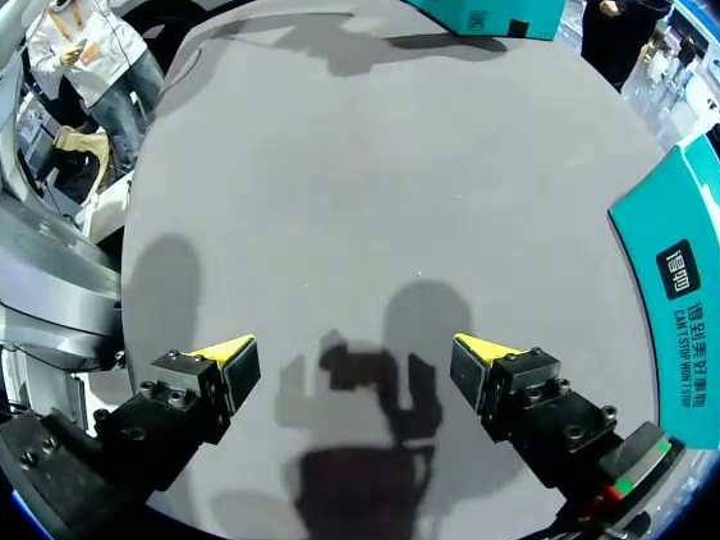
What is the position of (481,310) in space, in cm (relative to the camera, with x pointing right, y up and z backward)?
(10.4, -3.6, -21.5)

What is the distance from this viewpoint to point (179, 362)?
6.7cm

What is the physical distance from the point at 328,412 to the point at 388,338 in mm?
81

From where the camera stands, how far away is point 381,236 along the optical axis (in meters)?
0.242

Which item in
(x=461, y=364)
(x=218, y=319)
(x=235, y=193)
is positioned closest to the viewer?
(x=461, y=364)

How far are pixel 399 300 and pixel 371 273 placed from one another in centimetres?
3.4

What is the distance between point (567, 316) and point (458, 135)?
8.99 inches

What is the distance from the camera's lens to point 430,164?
259 mm

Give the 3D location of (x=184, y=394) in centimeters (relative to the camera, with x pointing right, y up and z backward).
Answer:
(-4.9, -3.7, -5.9)

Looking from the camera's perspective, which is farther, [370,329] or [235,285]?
[235,285]

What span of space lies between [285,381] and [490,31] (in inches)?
25.26

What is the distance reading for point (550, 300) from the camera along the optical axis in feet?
0.687

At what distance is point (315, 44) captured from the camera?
1.159 feet

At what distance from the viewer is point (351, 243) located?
0.242 meters

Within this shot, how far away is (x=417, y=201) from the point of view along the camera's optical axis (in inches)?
9.78

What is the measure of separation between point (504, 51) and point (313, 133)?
15.59 inches

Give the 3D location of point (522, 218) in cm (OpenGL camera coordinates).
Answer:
(16.4, 4.8, -23.4)

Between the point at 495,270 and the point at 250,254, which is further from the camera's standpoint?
the point at 250,254

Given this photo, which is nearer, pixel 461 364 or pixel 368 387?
pixel 461 364

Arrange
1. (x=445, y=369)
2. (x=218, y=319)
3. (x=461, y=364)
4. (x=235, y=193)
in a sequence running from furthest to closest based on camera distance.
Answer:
(x=235, y=193)
(x=218, y=319)
(x=445, y=369)
(x=461, y=364)

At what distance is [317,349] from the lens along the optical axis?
0.716 feet

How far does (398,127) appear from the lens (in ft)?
0.908

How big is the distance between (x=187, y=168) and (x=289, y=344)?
0.886 ft
